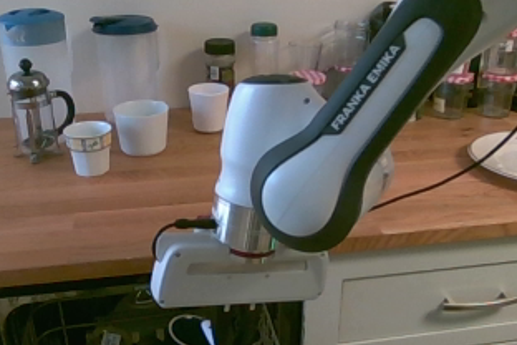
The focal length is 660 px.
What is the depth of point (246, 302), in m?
0.753
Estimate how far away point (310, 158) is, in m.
0.554
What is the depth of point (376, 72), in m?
0.529
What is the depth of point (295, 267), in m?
0.753
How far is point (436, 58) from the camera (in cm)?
51.4
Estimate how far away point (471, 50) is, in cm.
53.0
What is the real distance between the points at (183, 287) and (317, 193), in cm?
22.8
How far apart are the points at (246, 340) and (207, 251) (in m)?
0.136
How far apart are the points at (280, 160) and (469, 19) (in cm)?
18.6
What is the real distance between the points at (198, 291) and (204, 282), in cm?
1.2
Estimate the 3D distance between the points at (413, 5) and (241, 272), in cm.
34.5
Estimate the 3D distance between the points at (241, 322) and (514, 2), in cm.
44.1
